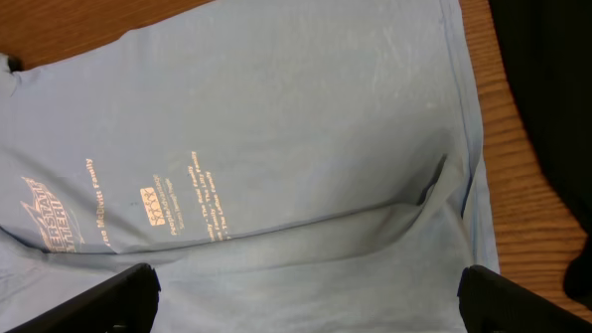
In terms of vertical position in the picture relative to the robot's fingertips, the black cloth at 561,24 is further up.
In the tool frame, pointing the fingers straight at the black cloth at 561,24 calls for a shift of 20 cm right and 7 cm up.
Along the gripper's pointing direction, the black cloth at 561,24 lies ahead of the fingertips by 20 cm.
